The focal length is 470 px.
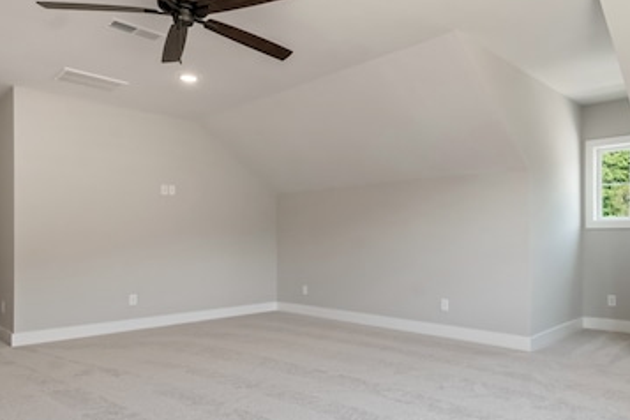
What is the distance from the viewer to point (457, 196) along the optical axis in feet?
16.6

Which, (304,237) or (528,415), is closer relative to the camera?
(528,415)

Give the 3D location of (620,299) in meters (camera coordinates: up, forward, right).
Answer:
(-1.03, 5.00, 3.55)

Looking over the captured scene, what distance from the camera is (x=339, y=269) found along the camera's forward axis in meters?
6.29

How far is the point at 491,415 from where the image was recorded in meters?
2.71

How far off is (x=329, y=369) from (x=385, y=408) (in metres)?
1.00

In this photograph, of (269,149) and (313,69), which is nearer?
(313,69)

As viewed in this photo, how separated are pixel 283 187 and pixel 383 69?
3197 millimetres

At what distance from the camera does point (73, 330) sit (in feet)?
17.8

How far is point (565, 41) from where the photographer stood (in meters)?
3.70

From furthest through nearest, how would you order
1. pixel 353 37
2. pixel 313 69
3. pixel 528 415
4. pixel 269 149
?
pixel 269 149, pixel 313 69, pixel 353 37, pixel 528 415

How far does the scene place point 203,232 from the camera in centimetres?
659

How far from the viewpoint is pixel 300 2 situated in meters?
3.28

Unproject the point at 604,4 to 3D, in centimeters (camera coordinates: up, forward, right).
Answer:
(128, 291, 183)

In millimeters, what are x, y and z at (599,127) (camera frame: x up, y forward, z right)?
(967, 5386, 3406)

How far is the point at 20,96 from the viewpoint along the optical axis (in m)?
5.30

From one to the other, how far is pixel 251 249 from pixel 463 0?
476 centimetres

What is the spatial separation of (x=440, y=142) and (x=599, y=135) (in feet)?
7.23

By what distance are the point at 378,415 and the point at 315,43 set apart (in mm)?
2873

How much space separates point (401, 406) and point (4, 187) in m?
4.86

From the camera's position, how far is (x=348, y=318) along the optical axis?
611 cm

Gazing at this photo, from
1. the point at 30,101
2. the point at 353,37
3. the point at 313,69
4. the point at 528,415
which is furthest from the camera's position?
the point at 30,101

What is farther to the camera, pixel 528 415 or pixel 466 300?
pixel 466 300
